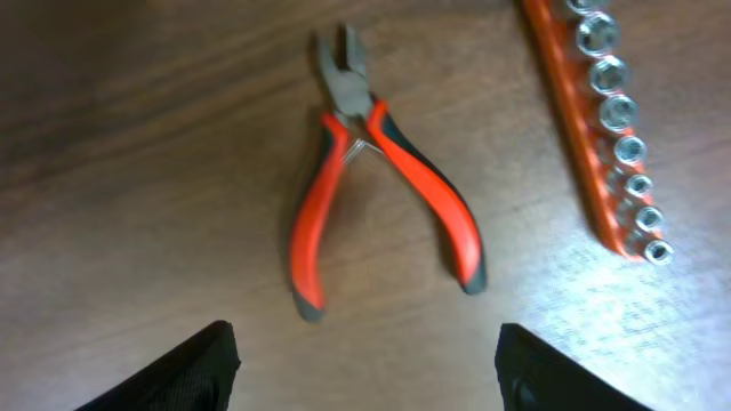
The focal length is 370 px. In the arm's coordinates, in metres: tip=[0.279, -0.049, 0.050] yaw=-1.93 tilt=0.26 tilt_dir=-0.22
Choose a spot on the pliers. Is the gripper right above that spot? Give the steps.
Pliers: at (359, 106)
Going straight down, the gripper lands at: (368, 262)
Offset right in the picture: about -0.003 m
Offset up in the picture: about 0.063 m
Picture right, in the arm's axes = (cos(yaw), sin(yaw)) = (cos(-1.93), sin(-1.93)) = (-0.352, -0.936)
Picture up, in the arm's axes = (-sin(yaw), cos(yaw)) = (0.936, -0.352)
Move = offset right * picture right + offset up * picture up = -0.003 * (-0.352, -0.936) + 0.063 * (0.936, -0.352) = (0.060, -0.019) m
Target = tip + move = (0.279, -0.049) + (0.060, -0.019) = (0.339, -0.068) m
Distance to move = sqrt(0.060^2 + (-0.019)^2) = 0.063 m
Lined up (within 0.02 m)? 0.063 >= 0.02, so no
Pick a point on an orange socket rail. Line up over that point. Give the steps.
Orange socket rail: at (552, 26)
Going straight down, the gripper lands at: (368, 262)
Offset right in the picture: about 0.062 m
Offset up in the picture: about 0.088 m
Picture right, in the arm's axes = (cos(yaw), sin(yaw)) = (cos(-1.93), sin(-1.93)) = (-0.352, -0.936)
Picture up, in the arm's axes = (-sin(yaw), cos(yaw)) = (0.936, -0.352)
Move = offset right * picture right + offset up * picture up = 0.062 * (-0.352, -0.936) + 0.088 * (0.936, -0.352) = (0.061, -0.089) m
Target = tip + move = (0.279, -0.049) + (0.061, -0.089) = (0.340, -0.138) m
Distance to move = sqrt(0.061^2 + (-0.089)^2) = 0.108 m
Lined up before the move (within 0.02 m)? 0.108 >= 0.02, so no
